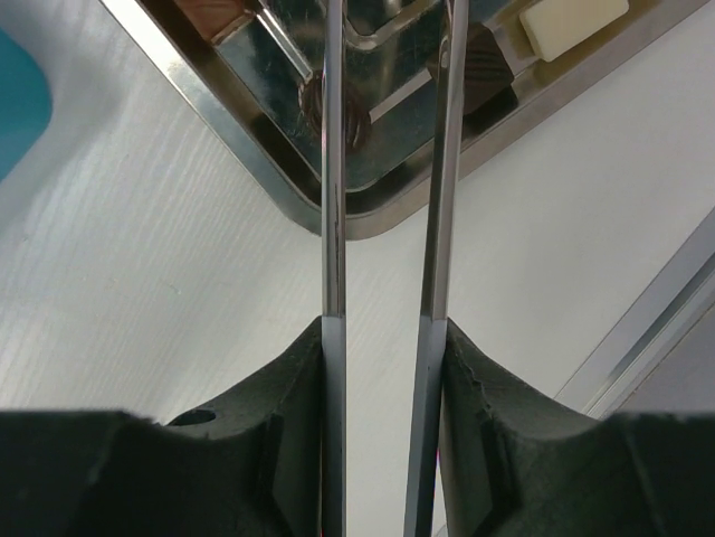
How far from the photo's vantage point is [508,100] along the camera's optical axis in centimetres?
19.8

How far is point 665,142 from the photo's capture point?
215 millimetres

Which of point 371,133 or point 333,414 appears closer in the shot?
point 333,414

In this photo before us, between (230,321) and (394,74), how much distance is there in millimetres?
138

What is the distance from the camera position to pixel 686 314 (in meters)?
0.278

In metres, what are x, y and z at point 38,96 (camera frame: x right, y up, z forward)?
(-0.121, 0.065, 0.190)

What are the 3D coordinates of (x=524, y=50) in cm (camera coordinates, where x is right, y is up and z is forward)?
(6.9, 9.0, 19.6)

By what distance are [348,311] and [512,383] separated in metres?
0.157

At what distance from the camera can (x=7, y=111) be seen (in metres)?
0.171

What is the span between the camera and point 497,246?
0.233 m

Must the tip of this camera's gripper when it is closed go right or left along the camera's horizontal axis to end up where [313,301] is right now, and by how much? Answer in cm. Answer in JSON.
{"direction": "left", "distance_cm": 2.9}

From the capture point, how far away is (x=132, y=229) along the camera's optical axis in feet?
0.725

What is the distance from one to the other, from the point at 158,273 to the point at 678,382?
0.317 metres

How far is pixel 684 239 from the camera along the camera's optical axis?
237mm

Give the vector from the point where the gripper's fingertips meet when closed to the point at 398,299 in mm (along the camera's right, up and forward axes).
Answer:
(13, 2, 92)

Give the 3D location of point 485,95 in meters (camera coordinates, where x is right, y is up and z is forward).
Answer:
(0.051, 0.069, 0.189)

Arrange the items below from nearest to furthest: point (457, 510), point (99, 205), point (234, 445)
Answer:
point (234, 445), point (457, 510), point (99, 205)

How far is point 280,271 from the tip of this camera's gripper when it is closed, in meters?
0.095

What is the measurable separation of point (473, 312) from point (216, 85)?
15.8 centimetres

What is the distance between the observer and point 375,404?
26.7 cm

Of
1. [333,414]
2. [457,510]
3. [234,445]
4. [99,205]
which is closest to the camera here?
[234,445]

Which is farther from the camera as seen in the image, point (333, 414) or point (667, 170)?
point (667, 170)

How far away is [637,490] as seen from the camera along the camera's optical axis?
0.112 feet

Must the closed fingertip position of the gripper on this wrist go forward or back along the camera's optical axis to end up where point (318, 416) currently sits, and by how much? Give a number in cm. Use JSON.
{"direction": "back", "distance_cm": 3.9}

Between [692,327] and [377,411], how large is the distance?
202mm

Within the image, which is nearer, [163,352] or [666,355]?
[163,352]

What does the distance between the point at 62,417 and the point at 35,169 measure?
21.3cm
